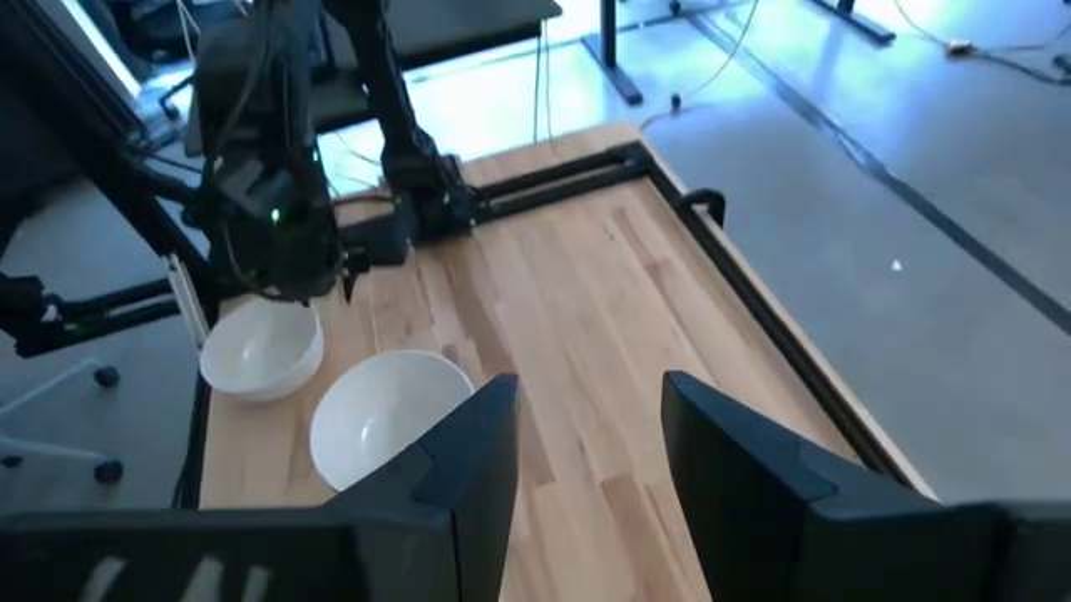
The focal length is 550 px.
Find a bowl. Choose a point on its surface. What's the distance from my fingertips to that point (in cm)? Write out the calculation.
Where the fingertips would meet: at (598, 395), depth ≈ 10.9 cm
Bowl: at (261, 352), depth ≈ 74.0 cm
Ahead = object depth − fingertip depth = 74.0 − 10.9 = 63.1 cm
Right of the fingertips ≈ -39.8 cm
Down from the fingertips ≈ 4.9 cm
Total distance = √(ahead² + right² + down²) = √(63.1² + (-39.8)² + 4.9²) = 74.8 cm
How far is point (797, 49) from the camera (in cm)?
291.8
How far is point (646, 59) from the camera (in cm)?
301.6
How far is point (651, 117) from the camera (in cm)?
264.7
